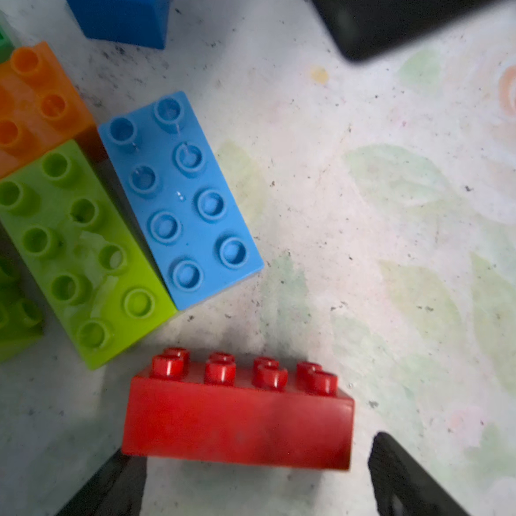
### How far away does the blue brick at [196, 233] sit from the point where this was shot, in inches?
3.6 inches.

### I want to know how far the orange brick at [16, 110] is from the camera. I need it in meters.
0.091 meters.

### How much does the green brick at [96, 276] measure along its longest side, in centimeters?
5.9 centimeters.

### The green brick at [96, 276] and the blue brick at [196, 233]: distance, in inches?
1.2 inches.

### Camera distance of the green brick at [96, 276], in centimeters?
8.9 centimeters.

